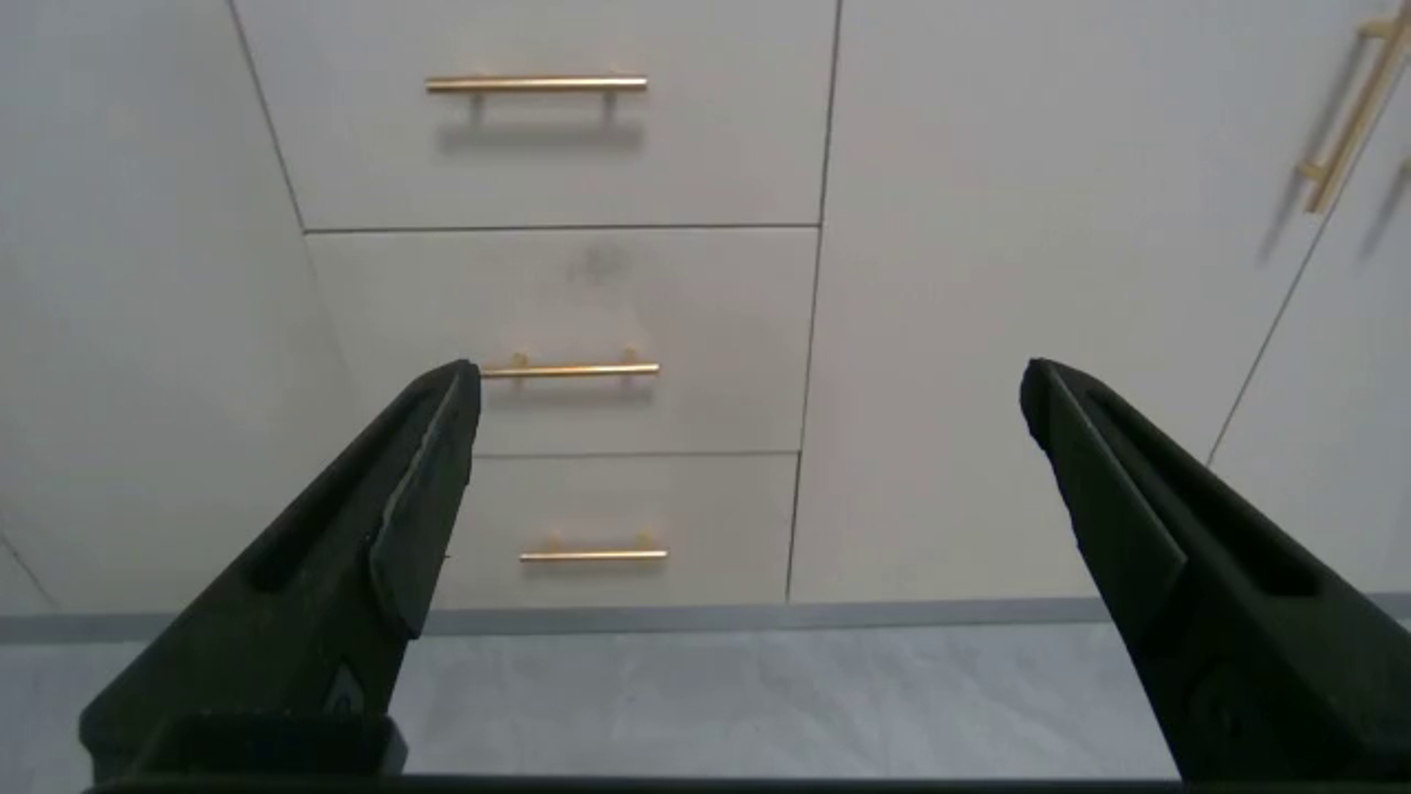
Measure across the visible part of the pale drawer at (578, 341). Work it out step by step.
Physical size ≈ 40.4 cm
Edge pixels: (341, 345), (807, 339)
Size in the image = √((807 − 341)² + (345 − 339)²) = 466 px
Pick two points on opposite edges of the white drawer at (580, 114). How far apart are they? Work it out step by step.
Physical size ≈ 39.7 cm
Edge pixels: (272, 114), (825, 114)
Size in the image = 825 − 272 = 553 px
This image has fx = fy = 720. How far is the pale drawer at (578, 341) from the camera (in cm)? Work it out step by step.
Distance = focal length × physical size / size in the image = 720 × 40.4 / 466 = 62.4 cm
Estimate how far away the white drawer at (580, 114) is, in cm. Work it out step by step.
Distance = focal length × physical size / size in the image = 720 × 39.7 / 553 = 51.7 cm
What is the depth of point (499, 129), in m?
0.52
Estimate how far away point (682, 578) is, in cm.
81.7
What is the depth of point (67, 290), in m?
0.59
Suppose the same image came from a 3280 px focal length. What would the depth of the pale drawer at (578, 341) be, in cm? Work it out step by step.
Distance = focal length × physical size / size in the image = 3280 × 40.4 / 466 = 284.4 cm
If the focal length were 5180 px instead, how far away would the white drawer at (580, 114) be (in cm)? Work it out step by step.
Distance = focal length × physical size / size in the image = 5180 × 39.7 / 553 = 371.9 cm
